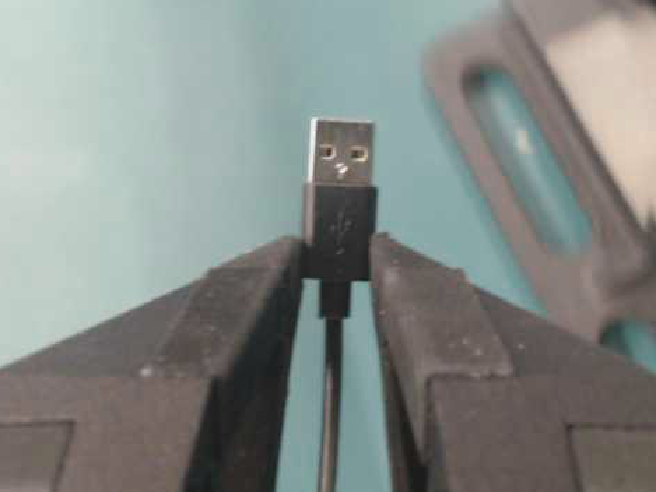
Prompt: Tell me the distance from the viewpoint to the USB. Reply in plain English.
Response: Around 16.1 cm.

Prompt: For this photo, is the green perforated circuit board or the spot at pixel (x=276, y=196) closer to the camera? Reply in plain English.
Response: There isn't a green perforated circuit board in this view.

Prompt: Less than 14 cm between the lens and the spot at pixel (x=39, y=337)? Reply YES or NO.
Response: NO.

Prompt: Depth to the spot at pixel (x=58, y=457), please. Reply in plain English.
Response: Estimated at 7.1 cm.

